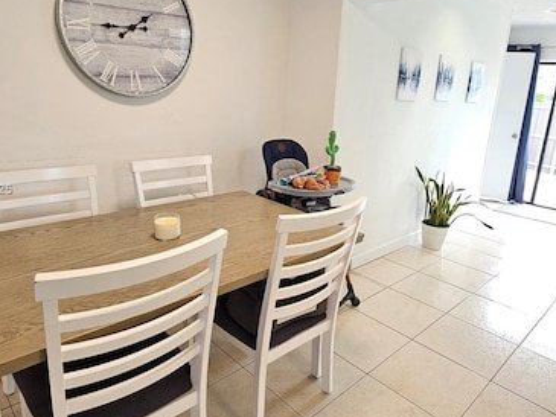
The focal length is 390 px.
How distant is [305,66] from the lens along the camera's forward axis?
2.81m

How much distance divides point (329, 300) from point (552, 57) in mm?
5109

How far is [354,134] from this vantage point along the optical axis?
287cm

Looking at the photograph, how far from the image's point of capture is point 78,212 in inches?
82.2

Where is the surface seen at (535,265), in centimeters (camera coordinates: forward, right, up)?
(337, 231, -51)

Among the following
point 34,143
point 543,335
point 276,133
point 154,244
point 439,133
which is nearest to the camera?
point 154,244

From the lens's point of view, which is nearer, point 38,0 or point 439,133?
point 38,0

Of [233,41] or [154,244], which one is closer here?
[154,244]

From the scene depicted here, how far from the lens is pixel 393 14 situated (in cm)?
281

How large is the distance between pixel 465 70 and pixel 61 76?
11.5ft

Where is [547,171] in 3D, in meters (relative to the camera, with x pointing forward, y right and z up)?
(5.46, 3.96, 0.55)

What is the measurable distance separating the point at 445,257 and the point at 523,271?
0.63 m

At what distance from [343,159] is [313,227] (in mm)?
1609

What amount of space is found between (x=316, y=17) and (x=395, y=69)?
78 cm

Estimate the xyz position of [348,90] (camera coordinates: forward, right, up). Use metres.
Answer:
(2.70, 0.50, 0.84)

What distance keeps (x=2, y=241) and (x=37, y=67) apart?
86 cm

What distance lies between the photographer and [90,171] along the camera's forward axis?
6.41 ft

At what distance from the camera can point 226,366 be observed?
2115 millimetres

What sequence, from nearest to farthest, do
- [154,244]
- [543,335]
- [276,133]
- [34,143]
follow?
[154,244] → [34,143] → [543,335] → [276,133]

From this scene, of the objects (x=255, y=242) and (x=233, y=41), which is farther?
(x=233, y=41)

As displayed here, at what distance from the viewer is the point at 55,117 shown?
2048 mm

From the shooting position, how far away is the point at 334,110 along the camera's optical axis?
8.75ft

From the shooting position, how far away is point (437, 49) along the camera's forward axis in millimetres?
3312
